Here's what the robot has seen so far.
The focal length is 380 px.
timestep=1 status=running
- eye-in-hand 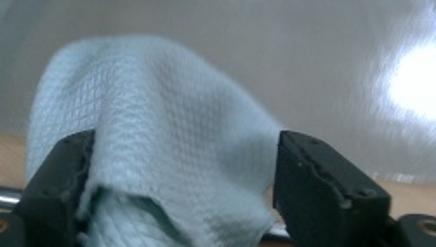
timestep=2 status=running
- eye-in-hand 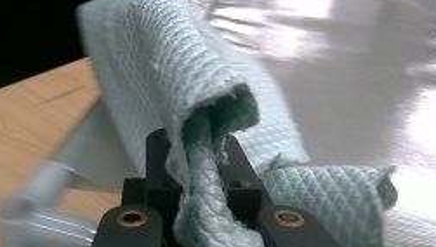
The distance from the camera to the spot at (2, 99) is 19 inches.
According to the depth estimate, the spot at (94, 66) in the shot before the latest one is 4 inches from the camera.
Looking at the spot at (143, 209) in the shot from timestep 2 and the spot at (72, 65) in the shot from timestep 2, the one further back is the spot at (72, 65) in the shot from timestep 2.
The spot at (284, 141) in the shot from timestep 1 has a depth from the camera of 4 inches.
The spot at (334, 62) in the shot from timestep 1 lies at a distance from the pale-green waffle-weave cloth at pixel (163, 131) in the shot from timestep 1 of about 5 inches.
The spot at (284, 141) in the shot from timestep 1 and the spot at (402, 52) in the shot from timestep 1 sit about 5 inches from each other.
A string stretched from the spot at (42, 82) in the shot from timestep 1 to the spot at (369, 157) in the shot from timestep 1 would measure 5 inches.
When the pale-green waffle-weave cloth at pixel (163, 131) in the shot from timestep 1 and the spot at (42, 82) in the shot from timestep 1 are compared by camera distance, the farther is the spot at (42, 82) in the shot from timestep 1.
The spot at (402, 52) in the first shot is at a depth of 8 inches.
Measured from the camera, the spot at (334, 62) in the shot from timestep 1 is 7 inches away.
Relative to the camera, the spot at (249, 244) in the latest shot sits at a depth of 3 inches.
